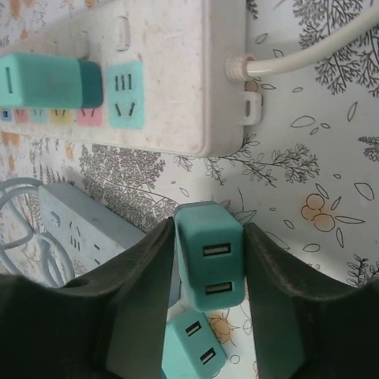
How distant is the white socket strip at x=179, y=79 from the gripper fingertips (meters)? 0.070
